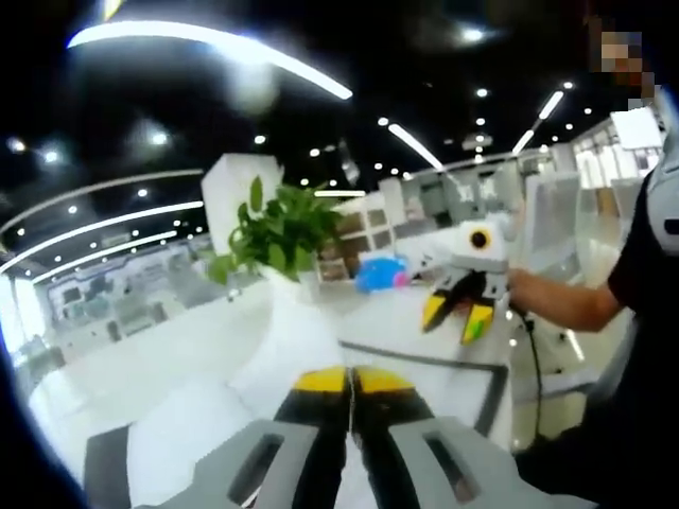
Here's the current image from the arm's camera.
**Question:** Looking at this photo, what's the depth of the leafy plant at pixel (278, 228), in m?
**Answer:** 0.470 meters

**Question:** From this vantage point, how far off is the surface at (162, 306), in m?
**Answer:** 1.900 meters

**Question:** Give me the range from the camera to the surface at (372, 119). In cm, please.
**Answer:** 335.9 centimeters

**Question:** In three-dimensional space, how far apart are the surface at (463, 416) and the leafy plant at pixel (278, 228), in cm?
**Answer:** 45.7 centimeters

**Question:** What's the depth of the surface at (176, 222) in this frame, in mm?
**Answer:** 3982 millimeters

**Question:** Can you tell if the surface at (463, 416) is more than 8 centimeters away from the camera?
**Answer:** Yep

